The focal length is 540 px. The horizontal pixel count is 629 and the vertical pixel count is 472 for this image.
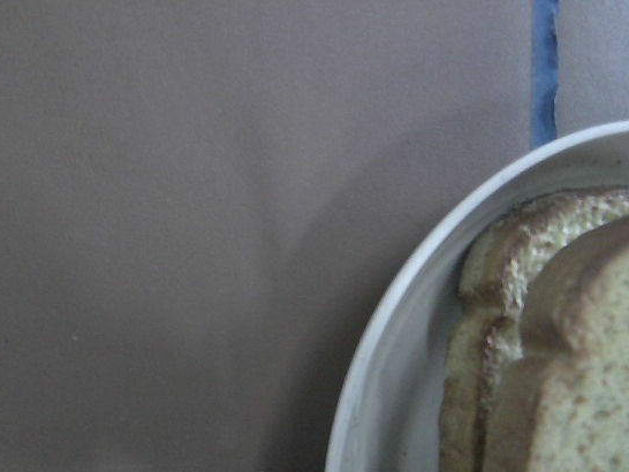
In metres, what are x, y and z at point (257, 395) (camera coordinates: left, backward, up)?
(0.016, -0.149, -0.044)

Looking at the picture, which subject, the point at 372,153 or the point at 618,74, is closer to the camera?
the point at 372,153

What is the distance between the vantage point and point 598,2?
0.575ft

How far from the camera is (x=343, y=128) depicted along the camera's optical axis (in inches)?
5.98

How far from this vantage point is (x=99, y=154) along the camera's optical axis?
134 mm

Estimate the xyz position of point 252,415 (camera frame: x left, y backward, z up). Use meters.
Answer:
(0.017, -0.149, -0.050)

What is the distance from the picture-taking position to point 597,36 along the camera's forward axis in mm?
176

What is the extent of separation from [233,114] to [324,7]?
0.130ft

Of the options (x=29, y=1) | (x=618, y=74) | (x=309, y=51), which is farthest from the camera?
(x=618, y=74)

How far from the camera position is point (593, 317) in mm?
112

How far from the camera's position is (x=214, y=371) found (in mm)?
145

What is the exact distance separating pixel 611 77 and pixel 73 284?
6.95 inches

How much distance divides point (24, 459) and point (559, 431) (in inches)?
4.98

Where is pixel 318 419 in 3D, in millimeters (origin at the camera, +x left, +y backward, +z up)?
(-1, -155, -53)

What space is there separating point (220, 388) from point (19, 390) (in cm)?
5.0

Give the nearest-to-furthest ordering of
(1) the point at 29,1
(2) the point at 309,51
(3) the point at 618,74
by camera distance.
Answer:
(1) the point at 29,1, (2) the point at 309,51, (3) the point at 618,74

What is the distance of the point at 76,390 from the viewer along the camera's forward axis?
135mm

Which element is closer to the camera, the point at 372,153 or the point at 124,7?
the point at 124,7

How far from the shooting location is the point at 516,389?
0.399 feet

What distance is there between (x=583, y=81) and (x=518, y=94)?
25mm

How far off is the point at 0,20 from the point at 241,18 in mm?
58

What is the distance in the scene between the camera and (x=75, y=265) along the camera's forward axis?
134mm
